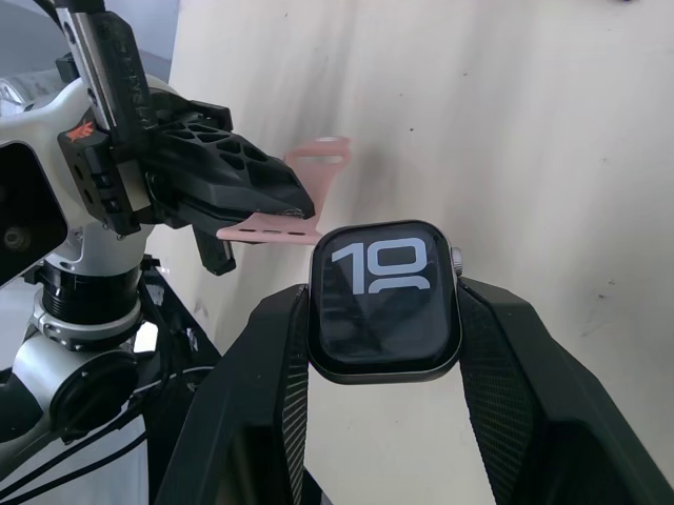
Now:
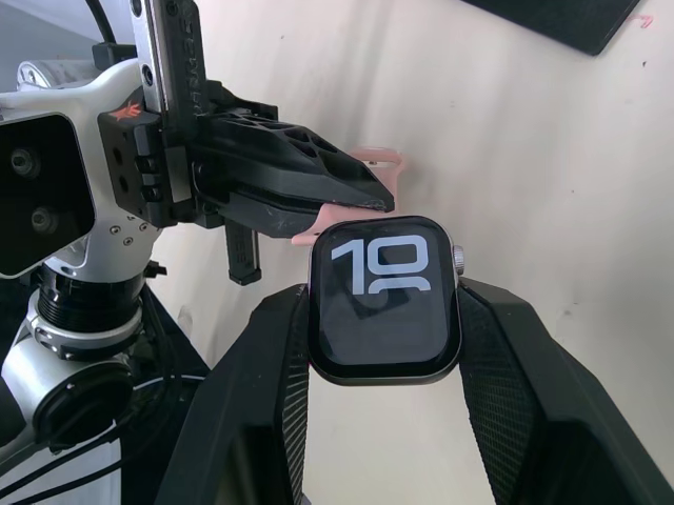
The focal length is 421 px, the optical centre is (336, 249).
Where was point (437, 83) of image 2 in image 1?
[398, 74]
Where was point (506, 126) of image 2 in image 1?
[457, 115]
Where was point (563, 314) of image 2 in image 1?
hidden
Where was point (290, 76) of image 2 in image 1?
[274, 72]
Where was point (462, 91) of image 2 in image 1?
[420, 81]
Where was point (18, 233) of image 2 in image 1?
out of view
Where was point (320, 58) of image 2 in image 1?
[299, 53]
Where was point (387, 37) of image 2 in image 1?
[355, 30]
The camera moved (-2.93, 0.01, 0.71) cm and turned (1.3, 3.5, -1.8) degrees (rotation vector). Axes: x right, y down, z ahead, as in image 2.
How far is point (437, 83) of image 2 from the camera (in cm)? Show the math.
Match in image 1: (398, 74)
Lens distortion: small
With the camera's turn undone = (398, 74) rotated by (-1.3, -3.5, 1.8) degrees = (377, 88)
Shift in x = 377 − 437 = -60 px
Pixels from centre = 377 − 336 = 41 px
Depth = (focal length × move right − pixels from centre × move ahead) / shift = (421 × (-2.93) − 41 × 0.71) / (-60) = (-1233.53 − 29.11) / (-60) = -1262.64 / (-60) = 21.0 cm
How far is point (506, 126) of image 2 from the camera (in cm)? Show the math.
Match in image 1: (457, 115)
Lens distortion: small
With the camera's turn undone = (457, 115) rotated by (-1.3, -3.5, 1.8) degrees = (433, 131)
Shift in x = 433 − 506 = -73 px
Pixels from centre = 433 − 336 = 97 px
Depth = (focal length × move right − pixels from centre × move ahead) / shift = (421 × (-2.93) − 97 × 0.71) / (-73) = (-1233.53 − 68.87) / (-73) = -1302.4 / (-73) = 17.8 cm
